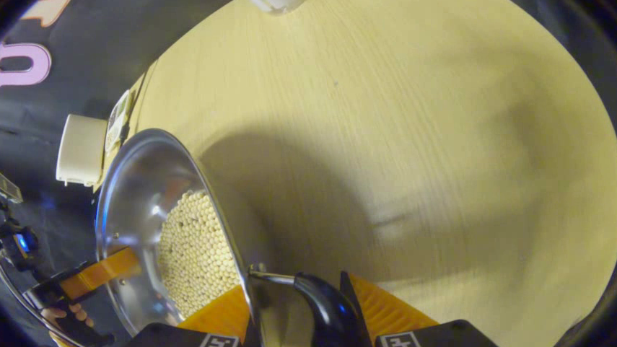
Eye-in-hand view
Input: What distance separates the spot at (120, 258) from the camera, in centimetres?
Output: Estimated at 20.6 centimetres.
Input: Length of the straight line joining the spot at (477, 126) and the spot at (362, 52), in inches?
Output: It comes to 5.1 inches.
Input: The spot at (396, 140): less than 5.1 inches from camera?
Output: No
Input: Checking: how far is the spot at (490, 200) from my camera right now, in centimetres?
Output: Looks like 12.9 centimetres.
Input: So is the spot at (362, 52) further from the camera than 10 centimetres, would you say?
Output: Yes
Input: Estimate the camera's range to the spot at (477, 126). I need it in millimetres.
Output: 140 millimetres, roughly.
